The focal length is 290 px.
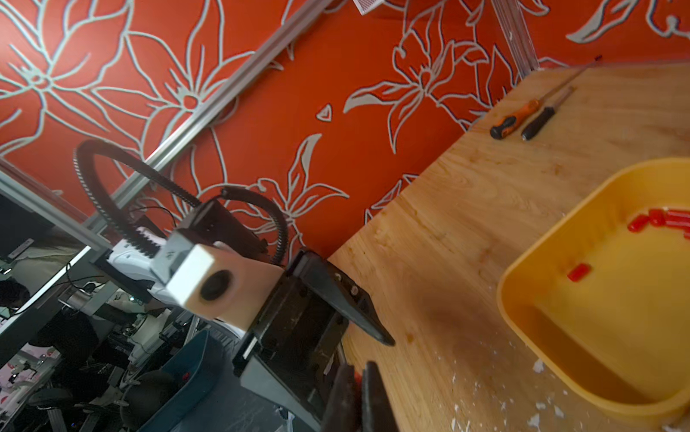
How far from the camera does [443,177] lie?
0.664 metres

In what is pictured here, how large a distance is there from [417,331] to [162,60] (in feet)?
2.190

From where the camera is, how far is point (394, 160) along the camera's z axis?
76.8cm

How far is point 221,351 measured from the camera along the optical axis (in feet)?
2.568

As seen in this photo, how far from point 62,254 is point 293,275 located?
0.843 meters

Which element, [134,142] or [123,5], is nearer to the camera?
[123,5]

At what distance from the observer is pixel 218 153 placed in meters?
0.667

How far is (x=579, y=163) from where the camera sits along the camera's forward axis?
44.4 centimetres

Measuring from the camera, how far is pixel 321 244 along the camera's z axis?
2.655 feet

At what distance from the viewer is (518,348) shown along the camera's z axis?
13.19 inches

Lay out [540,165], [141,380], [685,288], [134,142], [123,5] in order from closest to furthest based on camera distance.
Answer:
[685,288] → [540,165] → [123,5] → [134,142] → [141,380]

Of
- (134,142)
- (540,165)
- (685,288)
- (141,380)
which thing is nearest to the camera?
(685,288)

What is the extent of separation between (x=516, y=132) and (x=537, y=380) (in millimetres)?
472

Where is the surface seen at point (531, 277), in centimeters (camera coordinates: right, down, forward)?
(22.6, 6.9, 33.8)

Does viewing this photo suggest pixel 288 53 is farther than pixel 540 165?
Yes

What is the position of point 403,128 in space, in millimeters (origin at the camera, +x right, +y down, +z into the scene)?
(154, -213, 743)

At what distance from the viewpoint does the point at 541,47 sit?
688 mm

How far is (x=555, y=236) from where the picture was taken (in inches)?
12.88

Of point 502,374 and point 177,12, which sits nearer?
point 502,374

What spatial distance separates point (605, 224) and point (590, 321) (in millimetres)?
114

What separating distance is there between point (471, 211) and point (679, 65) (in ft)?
1.267

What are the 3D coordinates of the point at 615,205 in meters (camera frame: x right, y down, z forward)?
(0.325, -0.012, 0.329)

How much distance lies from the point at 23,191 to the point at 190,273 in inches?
26.78
